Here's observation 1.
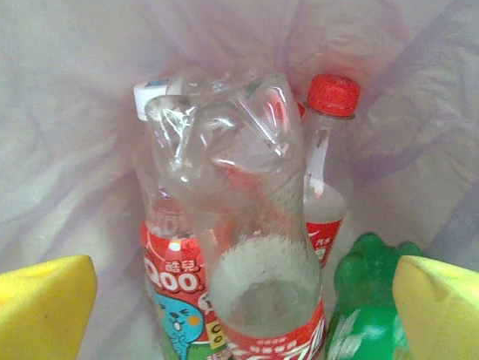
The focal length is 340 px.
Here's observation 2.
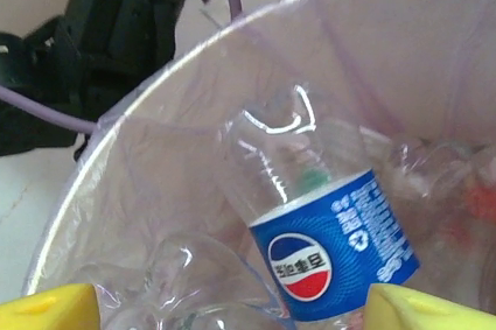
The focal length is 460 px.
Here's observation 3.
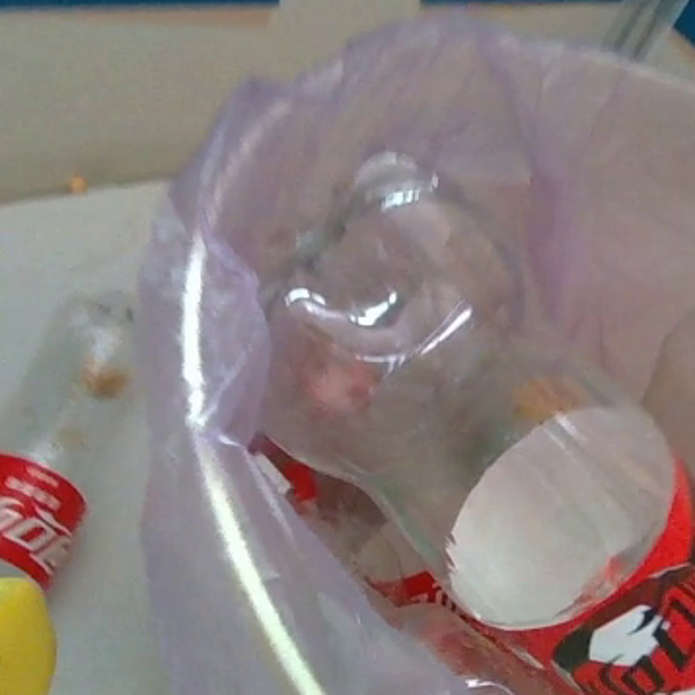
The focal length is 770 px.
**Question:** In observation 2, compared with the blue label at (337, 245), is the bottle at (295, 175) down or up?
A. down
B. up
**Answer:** B. up

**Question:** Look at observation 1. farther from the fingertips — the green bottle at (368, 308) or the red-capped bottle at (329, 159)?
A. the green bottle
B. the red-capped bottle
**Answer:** B. the red-capped bottle

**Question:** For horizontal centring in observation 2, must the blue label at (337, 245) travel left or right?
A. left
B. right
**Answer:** A. left

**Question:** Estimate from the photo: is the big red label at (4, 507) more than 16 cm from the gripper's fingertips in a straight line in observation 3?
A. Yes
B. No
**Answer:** A. Yes

